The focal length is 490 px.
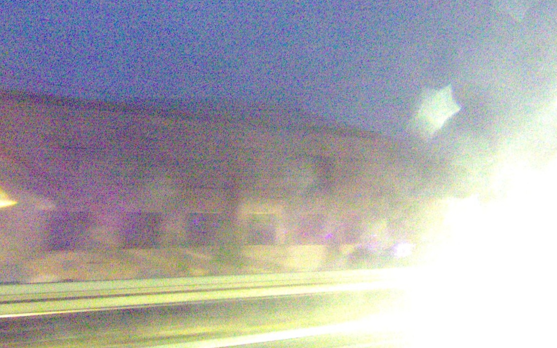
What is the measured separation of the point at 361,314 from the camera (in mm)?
7905

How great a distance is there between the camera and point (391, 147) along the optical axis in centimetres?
4817

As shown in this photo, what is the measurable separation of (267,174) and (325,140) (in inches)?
262

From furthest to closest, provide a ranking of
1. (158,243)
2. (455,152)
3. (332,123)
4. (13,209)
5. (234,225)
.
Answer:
1. (455,152)
2. (332,123)
3. (234,225)
4. (158,243)
5. (13,209)

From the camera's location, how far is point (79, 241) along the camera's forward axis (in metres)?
32.4

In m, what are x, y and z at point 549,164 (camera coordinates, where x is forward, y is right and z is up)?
(62.29, 32.44, 0.89)

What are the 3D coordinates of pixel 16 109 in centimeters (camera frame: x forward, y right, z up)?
(3077, -1689, 406)

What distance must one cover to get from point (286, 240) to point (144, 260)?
40.8ft

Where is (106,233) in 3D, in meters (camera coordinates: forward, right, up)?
(33.48, -12.12, -4.02)

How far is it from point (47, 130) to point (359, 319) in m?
29.6

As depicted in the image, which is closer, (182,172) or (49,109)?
(49,109)

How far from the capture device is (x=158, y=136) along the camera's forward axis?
35845 millimetres

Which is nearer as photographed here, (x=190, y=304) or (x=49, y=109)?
(x=190, y=304)

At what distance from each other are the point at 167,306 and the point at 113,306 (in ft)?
2.23

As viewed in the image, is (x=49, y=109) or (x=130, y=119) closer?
(x=49, y=109)

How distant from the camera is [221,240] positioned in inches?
1508

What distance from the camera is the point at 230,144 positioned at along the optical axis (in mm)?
39024

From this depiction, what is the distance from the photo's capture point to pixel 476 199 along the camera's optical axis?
54.9 m

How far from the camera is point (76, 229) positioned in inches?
1279

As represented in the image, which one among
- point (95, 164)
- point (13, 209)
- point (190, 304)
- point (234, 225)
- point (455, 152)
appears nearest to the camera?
point (190, 304)

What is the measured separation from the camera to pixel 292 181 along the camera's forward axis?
42.2 metres

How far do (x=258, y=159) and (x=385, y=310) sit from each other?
3226 centimetres

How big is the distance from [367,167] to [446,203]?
11173 millimetres
